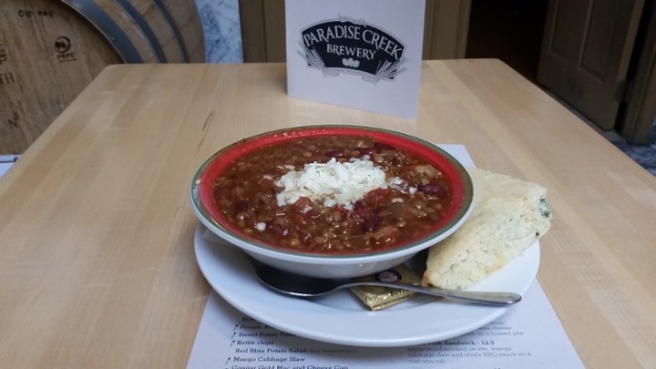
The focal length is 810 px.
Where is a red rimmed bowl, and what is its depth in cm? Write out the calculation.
Position in the image: (332, 257)
Edges: (192, 205), (471, 202)
Apparent size = sqrt((471 - 192)^2 + (205 - 202)^2) = 279 px
Actual size ≈ 17.3 cm
Distance from the camera = focal length * actual size / apparent size = 810 * 17.3 / 279 = 50.2 cm
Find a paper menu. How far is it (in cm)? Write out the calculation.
Position in the image: (466, 350)
Edges: (195, 344), (569, 342)
Apparent size = sqrt((569 - 195)^2 + (344 - 342)^2) = 374 px
Actual size ≈ 22.4 cm
Distance from the camera = focal length * actual size / apparent size = 810 * 22.4 / 374 = 48.5 cm
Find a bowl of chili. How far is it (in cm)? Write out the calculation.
Position in the image: (332, 197)
Edges: (189, 194), (471, 199)
Apparent size = sqrt((471 - 189)^2 + (199 - 194)^2) = 282 px
Actual size ≈ 18.5 cm
Distance from the camera = focal length * actual size / apparent size = 810 * 18.5 / 282 = 53.1 cm
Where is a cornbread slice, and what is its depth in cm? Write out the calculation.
Position in the image: (489, 231)
Edges: (434, 285), (537, 184)
Apparent size = sqrt((537 - 434)^2 + (285 - 184)^2) = 144 px
Actual size ≈ 9.2 cm
Distance from the camera = focal length * actual size / apparent size = 810 * 9.2 / 144 = 51.7 cm
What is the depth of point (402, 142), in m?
0.61
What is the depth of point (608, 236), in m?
0.58
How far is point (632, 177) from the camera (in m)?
0.66
